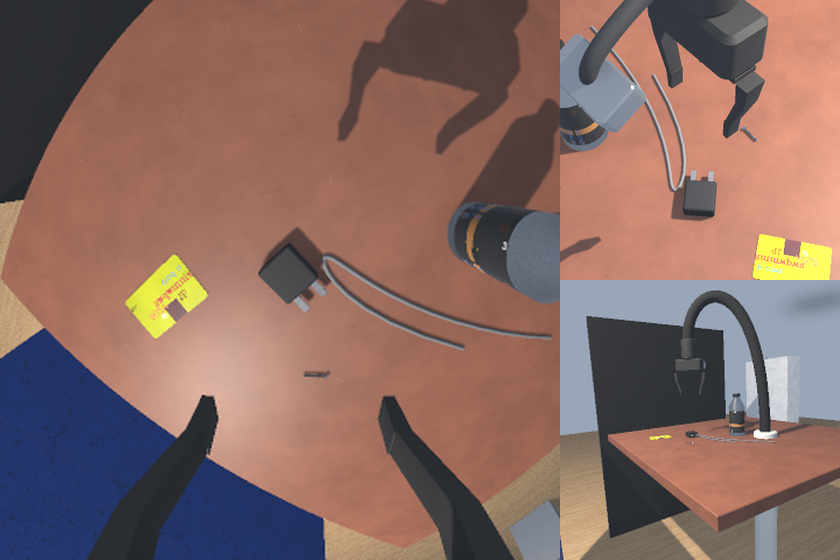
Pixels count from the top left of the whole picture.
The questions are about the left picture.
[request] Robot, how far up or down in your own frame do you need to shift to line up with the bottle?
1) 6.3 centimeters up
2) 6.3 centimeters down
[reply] 1
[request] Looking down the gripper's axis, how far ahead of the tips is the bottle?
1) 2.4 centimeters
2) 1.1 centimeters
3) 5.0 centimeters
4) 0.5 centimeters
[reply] 3
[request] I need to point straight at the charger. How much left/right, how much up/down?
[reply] 0.6 centimeters left; 0.9 centimeters up
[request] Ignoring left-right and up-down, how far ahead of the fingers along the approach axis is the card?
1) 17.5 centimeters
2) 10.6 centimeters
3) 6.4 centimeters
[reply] 1
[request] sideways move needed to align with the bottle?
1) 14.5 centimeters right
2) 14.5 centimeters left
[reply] 1
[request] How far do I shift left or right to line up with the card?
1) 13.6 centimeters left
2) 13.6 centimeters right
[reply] 1
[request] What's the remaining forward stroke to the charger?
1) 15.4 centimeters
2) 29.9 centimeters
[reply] 1
